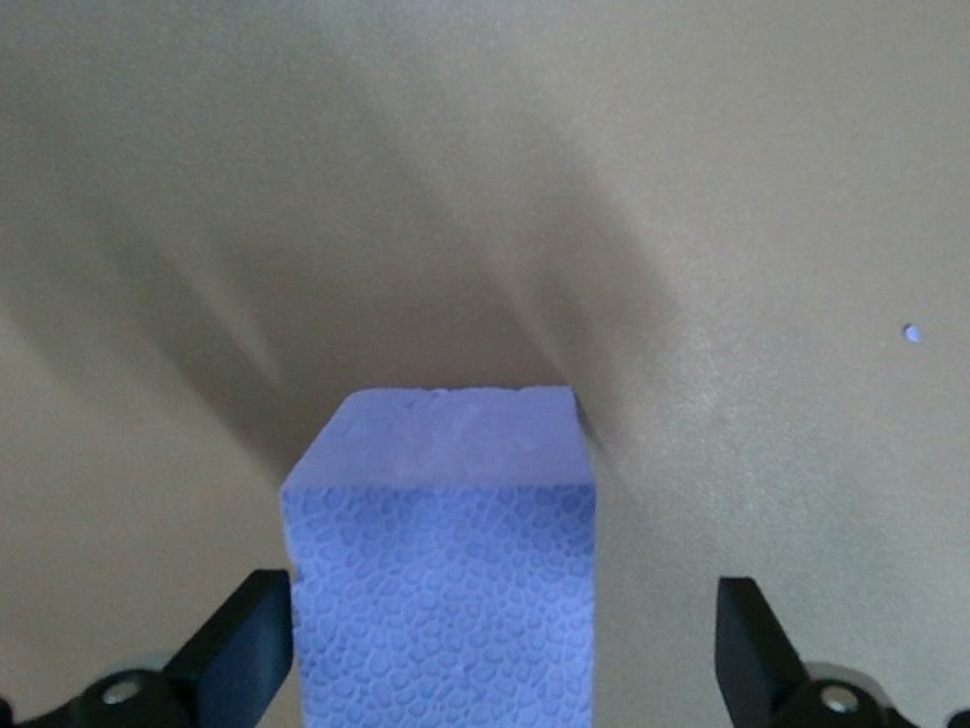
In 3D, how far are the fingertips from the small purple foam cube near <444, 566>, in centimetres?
approx 3.4 centimetres

